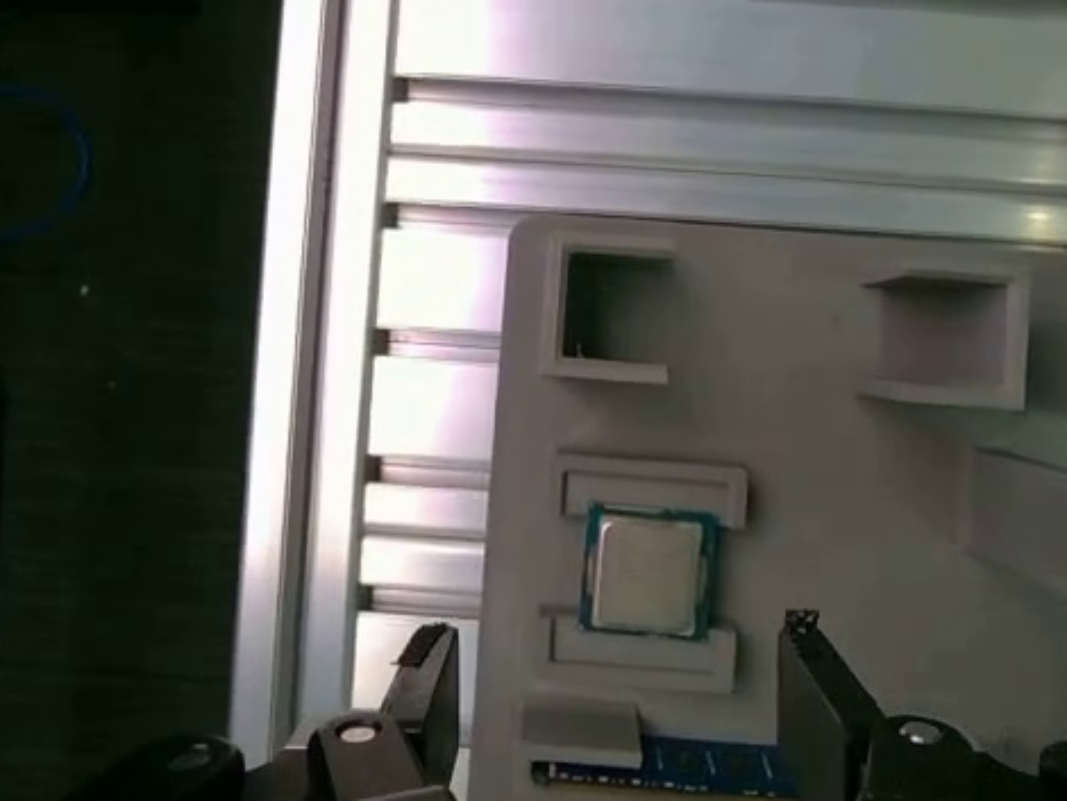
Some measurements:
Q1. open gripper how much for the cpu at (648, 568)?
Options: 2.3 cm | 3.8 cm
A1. 3.8 cm

